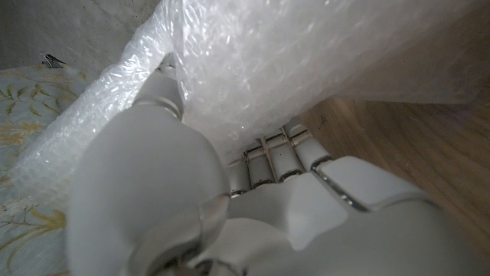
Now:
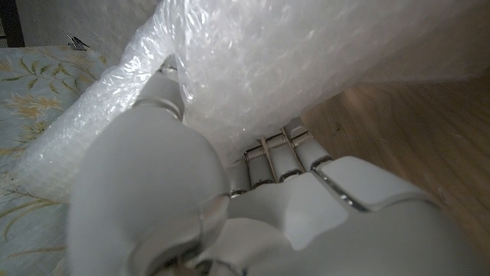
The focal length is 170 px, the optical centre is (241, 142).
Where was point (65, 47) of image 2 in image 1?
[39, 67]
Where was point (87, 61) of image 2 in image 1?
[66, 79]
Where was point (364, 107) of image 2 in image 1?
[344, 99]
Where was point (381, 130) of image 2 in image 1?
[361, 118]
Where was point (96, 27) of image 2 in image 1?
[69, 42]
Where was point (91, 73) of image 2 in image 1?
[72, 91]
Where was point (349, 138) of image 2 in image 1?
[334, 128]
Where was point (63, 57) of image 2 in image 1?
[39, 77]
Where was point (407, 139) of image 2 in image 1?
[382, 124]
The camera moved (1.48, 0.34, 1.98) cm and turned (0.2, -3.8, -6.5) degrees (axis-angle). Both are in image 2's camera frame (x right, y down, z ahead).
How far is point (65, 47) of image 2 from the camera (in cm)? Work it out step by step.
In image 1: (39, 67)
Lens distortion: small, but non-square pixels can throw off triangulation
Depth by eye ≈ 69.9 cm
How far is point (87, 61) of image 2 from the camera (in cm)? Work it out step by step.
In image 1: (66, 79)
Lens distortion: small, but non-square pixels can throw off triangulation
Depth by eye ≈ 72.3 cm
